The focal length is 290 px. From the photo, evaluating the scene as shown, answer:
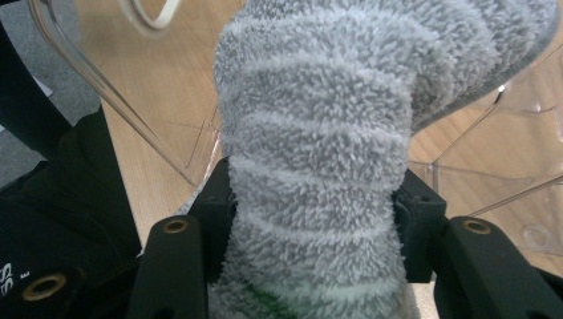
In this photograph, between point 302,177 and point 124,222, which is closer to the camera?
point 302,177

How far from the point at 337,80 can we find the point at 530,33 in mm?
48

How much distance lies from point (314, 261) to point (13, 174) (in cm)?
115.4

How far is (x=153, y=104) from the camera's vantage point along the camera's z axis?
0.231m

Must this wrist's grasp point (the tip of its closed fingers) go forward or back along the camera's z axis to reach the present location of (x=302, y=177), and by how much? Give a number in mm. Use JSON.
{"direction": "back", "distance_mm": 45}

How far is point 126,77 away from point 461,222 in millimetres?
260

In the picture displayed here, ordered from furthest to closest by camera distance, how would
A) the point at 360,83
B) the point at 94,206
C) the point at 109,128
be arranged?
the point at 94,206 → the point at 109,128 → the point at 360,83

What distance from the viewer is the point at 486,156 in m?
0.201

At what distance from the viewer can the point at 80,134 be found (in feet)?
1.072

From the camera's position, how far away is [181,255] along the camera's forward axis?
0.057m

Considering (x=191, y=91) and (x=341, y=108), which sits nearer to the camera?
(x=341, y=108)

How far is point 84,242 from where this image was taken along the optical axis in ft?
0.824

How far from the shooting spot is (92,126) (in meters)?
0.327

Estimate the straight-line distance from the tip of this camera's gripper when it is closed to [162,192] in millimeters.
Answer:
128

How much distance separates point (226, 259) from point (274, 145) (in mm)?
32

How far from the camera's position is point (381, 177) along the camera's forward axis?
0.225 ft

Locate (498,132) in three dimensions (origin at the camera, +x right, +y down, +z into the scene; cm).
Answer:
(15.8, -2.0, 20.8)

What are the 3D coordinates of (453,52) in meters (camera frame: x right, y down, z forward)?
(0.038, -0.023, 0.063)

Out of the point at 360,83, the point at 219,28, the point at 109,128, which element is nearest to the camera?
the point at 360,83

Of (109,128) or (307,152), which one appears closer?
(307,152)

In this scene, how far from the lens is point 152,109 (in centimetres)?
22.9

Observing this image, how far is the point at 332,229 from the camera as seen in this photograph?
0.065 m

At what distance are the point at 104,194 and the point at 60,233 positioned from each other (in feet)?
0.174

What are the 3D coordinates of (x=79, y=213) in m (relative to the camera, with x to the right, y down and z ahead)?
(-0.198, 0.053, 0.281)

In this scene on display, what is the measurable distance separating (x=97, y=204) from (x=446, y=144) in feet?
1.042

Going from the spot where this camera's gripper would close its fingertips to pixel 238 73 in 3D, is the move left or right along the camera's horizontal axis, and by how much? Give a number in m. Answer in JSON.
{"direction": "left", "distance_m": 0.020}

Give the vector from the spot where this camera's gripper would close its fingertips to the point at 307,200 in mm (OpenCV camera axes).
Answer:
(-3, 3, -46)
